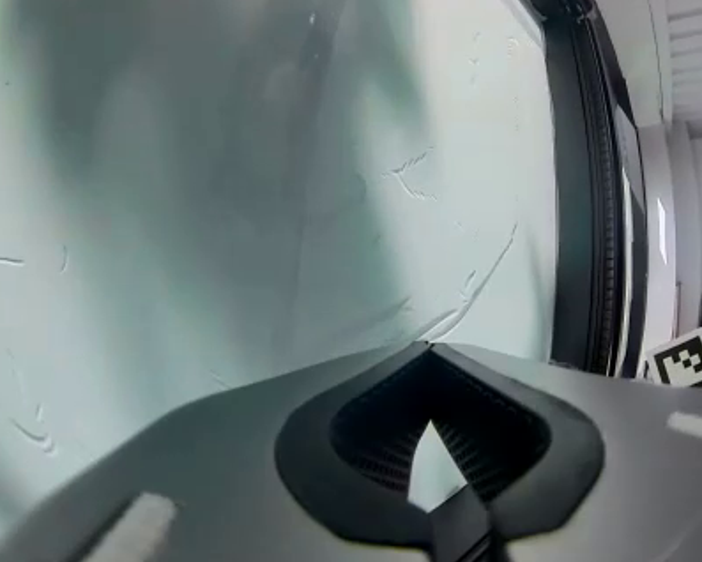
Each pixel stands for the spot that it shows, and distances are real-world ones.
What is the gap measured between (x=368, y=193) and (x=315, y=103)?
0.062 m

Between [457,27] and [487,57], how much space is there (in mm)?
57

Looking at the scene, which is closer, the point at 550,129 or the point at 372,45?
the point at 372,45

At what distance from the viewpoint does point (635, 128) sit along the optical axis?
1.370m

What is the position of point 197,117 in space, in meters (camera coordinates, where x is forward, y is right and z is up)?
(0.108, -0.077, 0.070)

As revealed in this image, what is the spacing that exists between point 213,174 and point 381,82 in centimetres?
12.3

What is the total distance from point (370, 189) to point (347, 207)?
0.066 ft

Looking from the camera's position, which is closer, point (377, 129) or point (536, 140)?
point (377, 129)

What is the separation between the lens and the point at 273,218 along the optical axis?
0.443 feet

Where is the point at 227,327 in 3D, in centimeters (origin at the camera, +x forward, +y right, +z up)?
(13.3, -5.9, -2.4)

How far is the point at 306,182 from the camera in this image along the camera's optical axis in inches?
5.50

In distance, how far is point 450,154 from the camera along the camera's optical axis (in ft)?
0.621

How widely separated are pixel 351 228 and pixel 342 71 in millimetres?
100

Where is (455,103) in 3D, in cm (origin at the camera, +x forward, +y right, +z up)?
(18.5, 8.6, 15.4)

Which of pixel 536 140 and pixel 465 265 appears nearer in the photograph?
pixel 465 265

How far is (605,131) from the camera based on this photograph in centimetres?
24.3

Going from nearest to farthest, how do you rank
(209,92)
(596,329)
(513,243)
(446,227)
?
(209,92), (446,227), (513,243), (596,329)

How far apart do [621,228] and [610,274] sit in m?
0.074

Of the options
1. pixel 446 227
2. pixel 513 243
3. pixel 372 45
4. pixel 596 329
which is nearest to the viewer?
pixel 372 45

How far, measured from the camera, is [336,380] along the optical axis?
0.087m

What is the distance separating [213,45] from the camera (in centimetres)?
10.0

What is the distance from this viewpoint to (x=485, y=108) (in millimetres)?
206

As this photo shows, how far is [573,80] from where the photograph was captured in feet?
0.841
